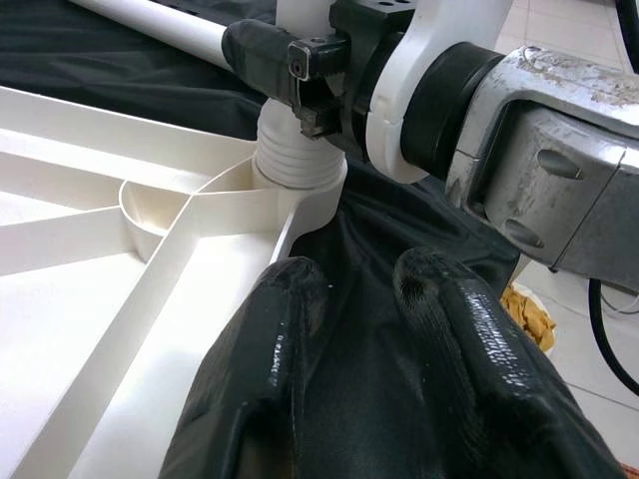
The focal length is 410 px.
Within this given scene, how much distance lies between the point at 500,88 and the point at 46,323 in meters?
0.19

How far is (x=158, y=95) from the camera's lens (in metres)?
0.28

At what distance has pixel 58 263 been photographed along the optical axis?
0.633 feet

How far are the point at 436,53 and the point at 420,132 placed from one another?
2.3 centimetres

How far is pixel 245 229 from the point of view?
211 mm

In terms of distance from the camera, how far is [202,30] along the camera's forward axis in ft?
1.04

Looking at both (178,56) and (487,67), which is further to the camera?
(178,56)

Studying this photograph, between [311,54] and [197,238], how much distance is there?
11.2 cm

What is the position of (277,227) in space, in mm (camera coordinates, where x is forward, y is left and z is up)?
(217, 25, 6)

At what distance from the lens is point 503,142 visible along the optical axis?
4.45 inches

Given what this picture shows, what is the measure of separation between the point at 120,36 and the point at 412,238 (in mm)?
290

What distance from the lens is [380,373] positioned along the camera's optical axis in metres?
0.17

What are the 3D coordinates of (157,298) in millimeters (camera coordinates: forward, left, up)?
(173, 70, -25)

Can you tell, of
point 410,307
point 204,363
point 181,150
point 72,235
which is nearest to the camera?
point 204,363

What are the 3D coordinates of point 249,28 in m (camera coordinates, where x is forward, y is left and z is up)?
(0.155, 0.028, 0.079)

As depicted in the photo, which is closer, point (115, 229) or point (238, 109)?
point (115, 229)

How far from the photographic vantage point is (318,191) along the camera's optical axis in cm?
21.3

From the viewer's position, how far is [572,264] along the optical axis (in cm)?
10.8

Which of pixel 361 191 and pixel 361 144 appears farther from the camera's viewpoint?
pixel 361 191

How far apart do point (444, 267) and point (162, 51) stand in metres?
0.33

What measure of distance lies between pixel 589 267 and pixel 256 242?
0.479ft

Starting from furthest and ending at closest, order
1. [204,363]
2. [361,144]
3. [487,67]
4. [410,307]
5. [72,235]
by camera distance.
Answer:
[72,235] → [361,144] → [487,67] → [410,307] → [204,363]

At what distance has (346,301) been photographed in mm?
201
